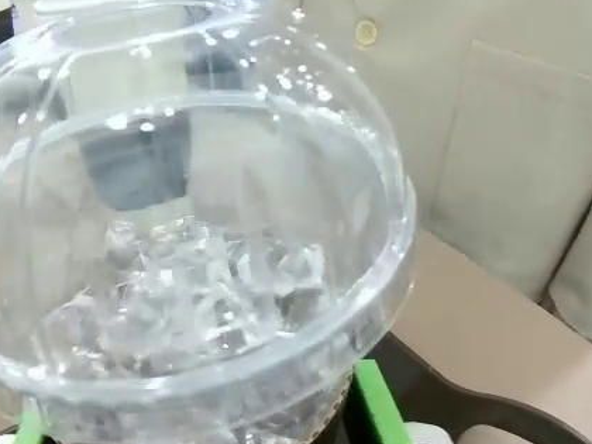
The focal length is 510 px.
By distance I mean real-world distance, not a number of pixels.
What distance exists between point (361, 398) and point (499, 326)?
0.175 m

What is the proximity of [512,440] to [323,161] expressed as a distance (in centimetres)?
17.1

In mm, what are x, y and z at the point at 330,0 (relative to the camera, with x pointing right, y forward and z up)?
(30, 384, 178)

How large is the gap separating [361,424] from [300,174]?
60mm

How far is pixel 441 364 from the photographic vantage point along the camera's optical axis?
9.42 inches

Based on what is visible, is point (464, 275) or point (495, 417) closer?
point (495, 417)

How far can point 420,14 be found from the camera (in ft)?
1.080

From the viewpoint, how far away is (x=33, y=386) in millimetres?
68

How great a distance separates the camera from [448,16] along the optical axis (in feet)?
1.034

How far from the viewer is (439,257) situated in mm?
307

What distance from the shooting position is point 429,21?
32.7 centimetres

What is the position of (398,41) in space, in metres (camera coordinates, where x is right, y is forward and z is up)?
(0.075, 0.351, 0.130)

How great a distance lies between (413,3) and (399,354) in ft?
0.791

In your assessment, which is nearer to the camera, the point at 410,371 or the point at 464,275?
the point at 410,371

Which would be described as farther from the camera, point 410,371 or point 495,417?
point 410,371

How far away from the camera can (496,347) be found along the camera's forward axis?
0.246 metres

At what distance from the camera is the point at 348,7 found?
37.5cm
